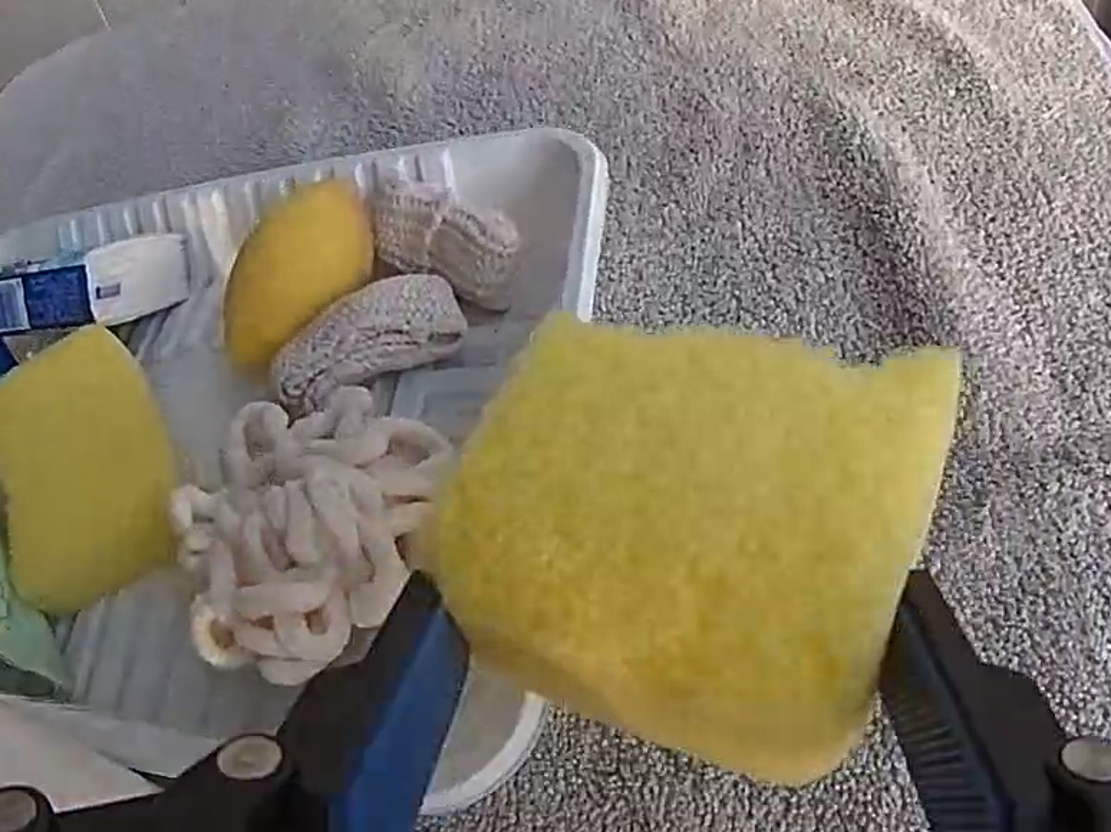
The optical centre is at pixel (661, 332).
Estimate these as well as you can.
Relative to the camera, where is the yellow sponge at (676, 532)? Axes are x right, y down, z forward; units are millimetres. [1, 21, 108]
